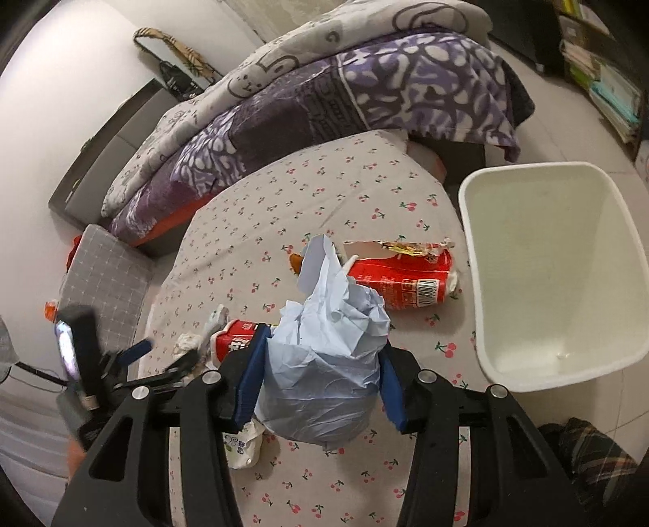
**Question:** Give me the depth of the spot at pixel 312,60. Measure in centimetres.
**Answer:** 38.9 cm

**Question:** Give me the depth of the spot at pixel 323,472. Measure in centimetres.
**Answer:** 17.4 cm

**Question:** Give me the depth of the spot at pixel 327,144. Measure in centimetres.
**Answer:** 37.7 cm

**Question:** Give me the depth of the spot at pixel 458,258. Measure in centimetres.
**Answer:** 20.1 cm

**Question:** Give me the depth of the spot at pixel 292,221. Measure in centimetres.
**Answer:** 32.4 cm

**Question:** Give me the depth of the spot at pixel 131,158. Measure in centimetres.
**Answer:** 128.6 cm

